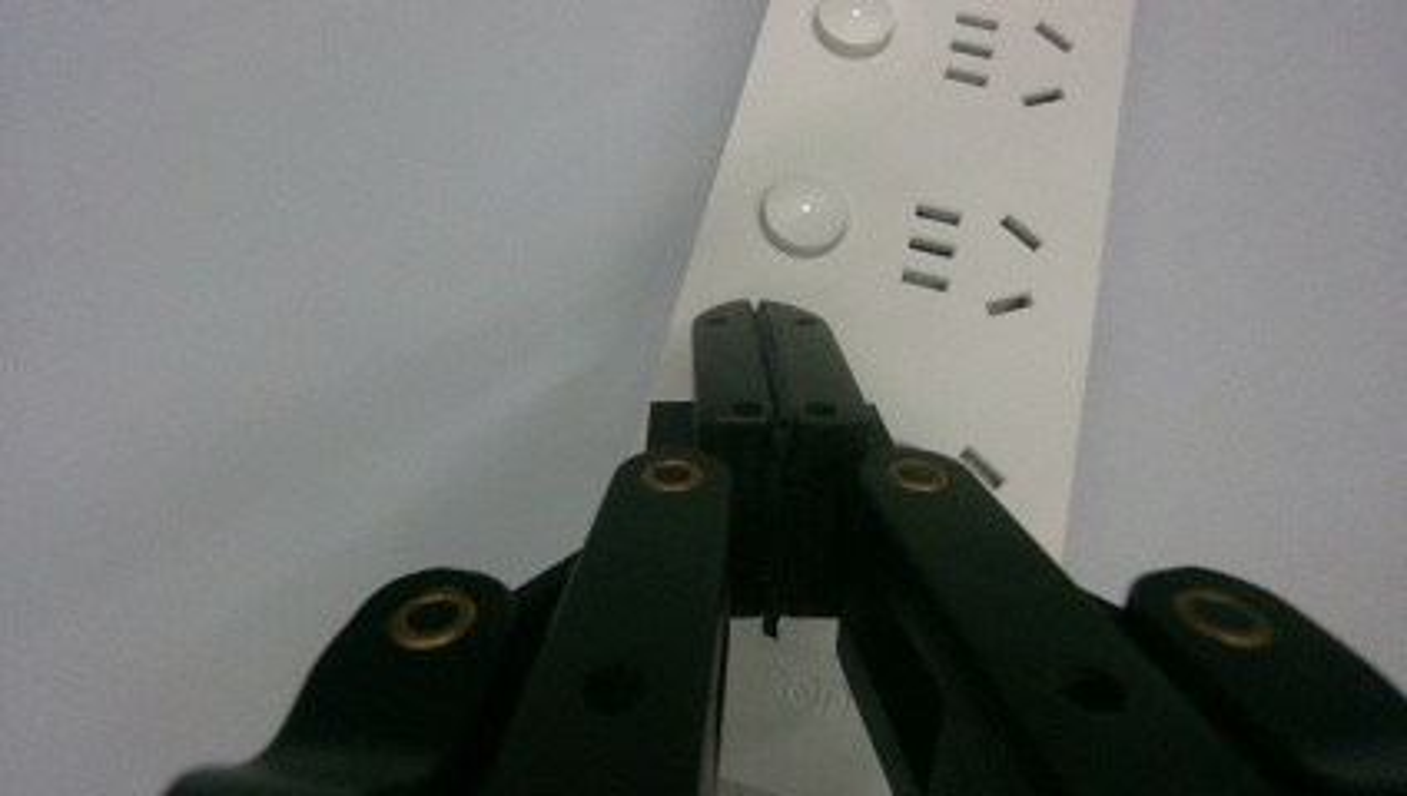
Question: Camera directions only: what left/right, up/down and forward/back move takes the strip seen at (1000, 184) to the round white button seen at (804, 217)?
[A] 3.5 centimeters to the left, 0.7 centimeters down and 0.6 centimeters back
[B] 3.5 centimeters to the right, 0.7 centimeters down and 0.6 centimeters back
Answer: [A]

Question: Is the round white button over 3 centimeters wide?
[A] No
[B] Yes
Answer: [A]

